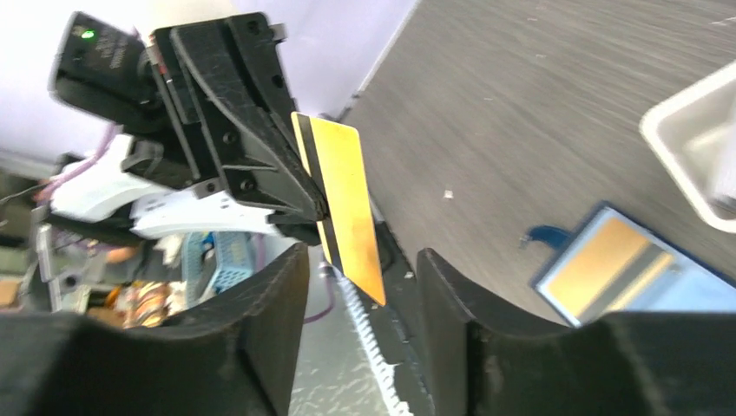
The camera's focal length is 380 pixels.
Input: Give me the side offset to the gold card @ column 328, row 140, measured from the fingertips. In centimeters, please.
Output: Left by 1.5 cm
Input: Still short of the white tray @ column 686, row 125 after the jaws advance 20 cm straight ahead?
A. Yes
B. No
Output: B
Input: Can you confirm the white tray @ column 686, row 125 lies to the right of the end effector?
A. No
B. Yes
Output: B
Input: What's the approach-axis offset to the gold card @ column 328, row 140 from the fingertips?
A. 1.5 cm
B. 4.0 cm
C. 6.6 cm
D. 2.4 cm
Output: B
